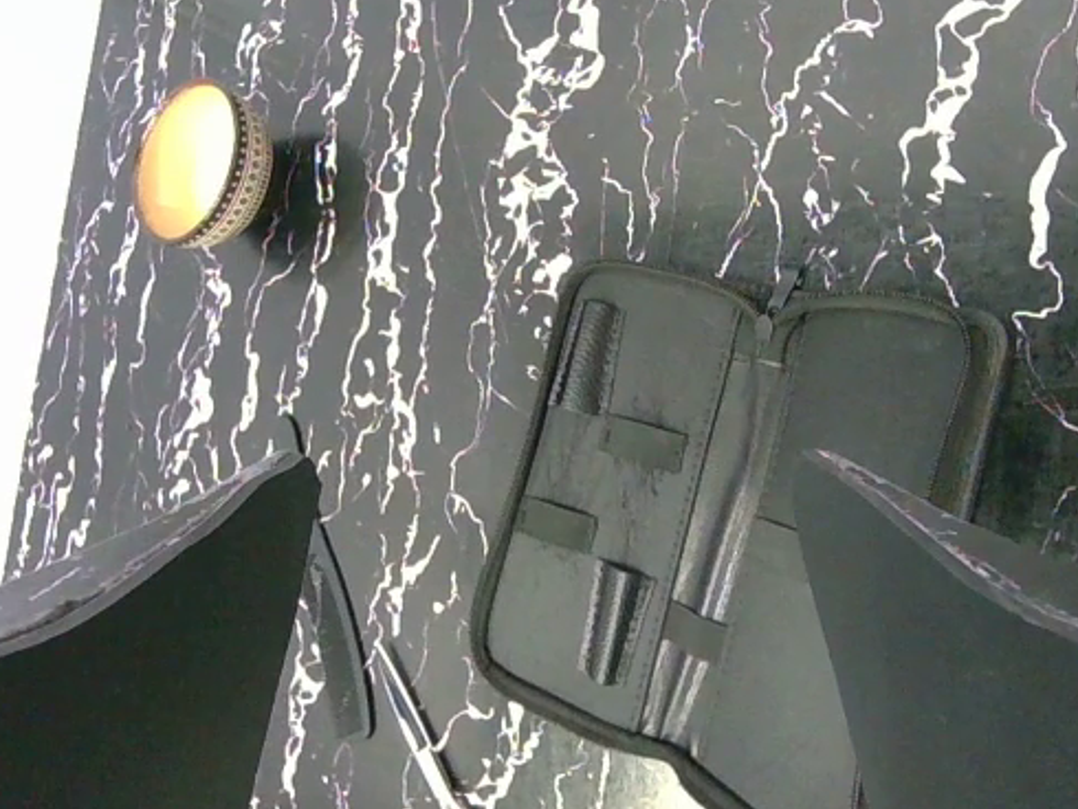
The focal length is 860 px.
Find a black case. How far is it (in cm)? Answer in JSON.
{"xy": [643, 616], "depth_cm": 39.6}
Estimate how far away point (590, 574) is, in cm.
41.2
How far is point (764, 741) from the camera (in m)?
0.35
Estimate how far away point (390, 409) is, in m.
0.51
